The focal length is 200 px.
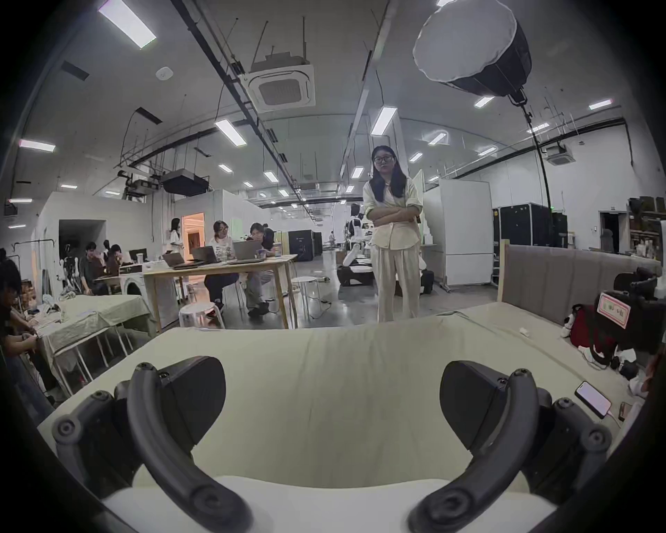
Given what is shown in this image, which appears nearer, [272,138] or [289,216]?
[272,138]

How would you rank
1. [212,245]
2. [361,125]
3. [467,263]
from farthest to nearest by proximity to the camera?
[361,125] → [467,263] → [212,245]

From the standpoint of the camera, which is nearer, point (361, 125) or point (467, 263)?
point (467, 263)

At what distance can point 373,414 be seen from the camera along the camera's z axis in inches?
14.87

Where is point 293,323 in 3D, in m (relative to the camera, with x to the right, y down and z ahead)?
(-0.450, 0.628, 2.105)

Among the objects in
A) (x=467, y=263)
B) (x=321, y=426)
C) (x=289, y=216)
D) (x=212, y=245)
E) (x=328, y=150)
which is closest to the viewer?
(x=321, y=426)

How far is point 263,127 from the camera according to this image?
4065mm

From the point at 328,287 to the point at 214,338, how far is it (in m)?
2.92

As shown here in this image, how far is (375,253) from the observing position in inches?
56.77

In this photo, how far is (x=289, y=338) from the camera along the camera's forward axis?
0.80 metres

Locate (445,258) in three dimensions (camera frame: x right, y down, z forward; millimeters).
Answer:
(1749, -136, 2780)

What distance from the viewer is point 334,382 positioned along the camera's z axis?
1.684ft

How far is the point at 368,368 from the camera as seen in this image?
1.858 ft

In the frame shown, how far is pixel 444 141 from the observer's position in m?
5.45

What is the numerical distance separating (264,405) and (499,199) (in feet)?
26.66

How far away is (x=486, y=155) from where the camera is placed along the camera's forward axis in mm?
5151

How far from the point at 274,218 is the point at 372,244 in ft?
23.31

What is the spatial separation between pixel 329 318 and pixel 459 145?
772.1 centimetres

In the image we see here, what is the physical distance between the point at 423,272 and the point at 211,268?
2.69 m

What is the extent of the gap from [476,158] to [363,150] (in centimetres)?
453.9

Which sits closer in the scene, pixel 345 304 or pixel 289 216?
pixel 345 304

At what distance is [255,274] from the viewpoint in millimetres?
2269

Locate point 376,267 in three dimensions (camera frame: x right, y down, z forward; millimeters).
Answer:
(324, 3, 1462)
